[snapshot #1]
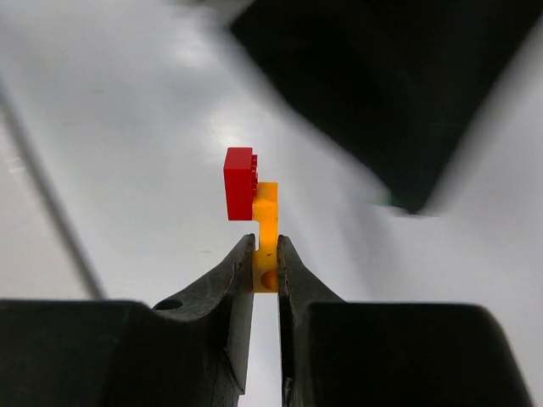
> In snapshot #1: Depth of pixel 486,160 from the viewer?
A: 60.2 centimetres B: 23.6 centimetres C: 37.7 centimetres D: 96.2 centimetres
B
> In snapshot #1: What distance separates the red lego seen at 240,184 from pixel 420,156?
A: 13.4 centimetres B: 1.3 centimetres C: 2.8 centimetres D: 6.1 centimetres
D
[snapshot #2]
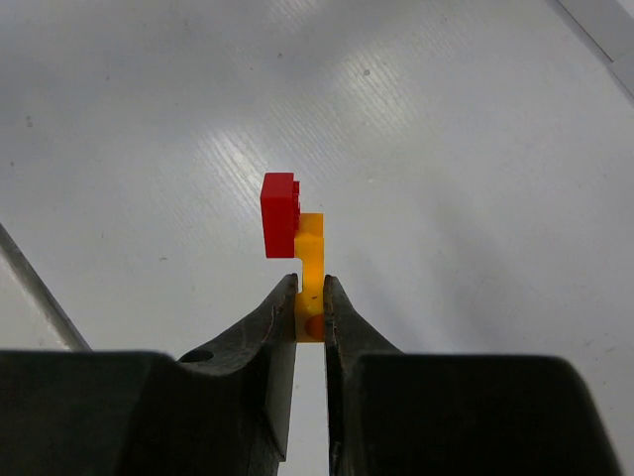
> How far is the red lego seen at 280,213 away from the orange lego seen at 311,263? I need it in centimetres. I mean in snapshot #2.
2.0 centimetres.
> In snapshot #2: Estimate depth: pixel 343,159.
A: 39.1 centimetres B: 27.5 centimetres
B
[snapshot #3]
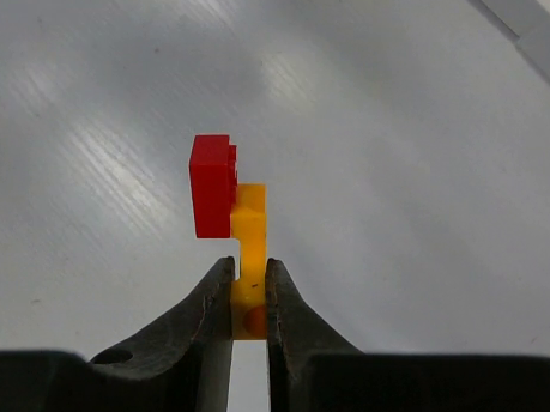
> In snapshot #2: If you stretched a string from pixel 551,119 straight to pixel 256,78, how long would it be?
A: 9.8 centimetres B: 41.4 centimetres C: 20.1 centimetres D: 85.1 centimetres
C
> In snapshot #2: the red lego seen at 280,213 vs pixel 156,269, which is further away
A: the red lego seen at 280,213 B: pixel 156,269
B
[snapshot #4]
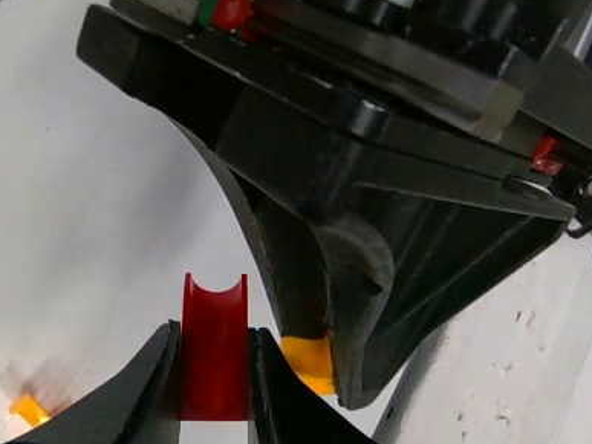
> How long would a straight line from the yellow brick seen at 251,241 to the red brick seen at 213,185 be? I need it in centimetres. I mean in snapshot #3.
1.9 centimetres.
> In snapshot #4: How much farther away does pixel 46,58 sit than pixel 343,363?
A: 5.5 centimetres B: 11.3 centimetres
B
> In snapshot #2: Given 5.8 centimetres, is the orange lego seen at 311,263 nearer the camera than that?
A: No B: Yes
A
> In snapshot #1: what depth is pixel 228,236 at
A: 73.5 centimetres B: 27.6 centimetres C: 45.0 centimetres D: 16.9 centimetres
B
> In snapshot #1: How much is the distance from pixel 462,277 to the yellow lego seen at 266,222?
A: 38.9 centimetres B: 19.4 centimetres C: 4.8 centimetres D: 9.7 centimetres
B
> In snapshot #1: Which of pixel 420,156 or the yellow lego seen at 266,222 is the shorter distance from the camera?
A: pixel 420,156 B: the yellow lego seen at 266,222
A
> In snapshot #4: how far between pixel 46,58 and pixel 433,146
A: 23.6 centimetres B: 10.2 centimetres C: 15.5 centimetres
A
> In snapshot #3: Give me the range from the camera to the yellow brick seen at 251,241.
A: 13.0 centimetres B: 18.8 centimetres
A
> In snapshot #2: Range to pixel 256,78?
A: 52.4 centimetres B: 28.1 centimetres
B
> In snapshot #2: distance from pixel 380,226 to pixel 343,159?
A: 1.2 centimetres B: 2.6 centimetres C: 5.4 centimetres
C
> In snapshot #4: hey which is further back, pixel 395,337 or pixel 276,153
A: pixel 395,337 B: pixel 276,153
A
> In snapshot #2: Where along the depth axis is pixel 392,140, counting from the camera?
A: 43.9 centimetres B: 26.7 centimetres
B
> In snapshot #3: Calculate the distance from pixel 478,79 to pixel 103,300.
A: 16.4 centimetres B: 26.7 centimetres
B
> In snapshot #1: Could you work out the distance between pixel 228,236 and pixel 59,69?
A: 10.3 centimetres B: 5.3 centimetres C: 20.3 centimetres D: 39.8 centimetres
C
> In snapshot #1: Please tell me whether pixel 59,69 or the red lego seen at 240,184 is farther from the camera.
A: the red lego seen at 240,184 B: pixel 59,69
B
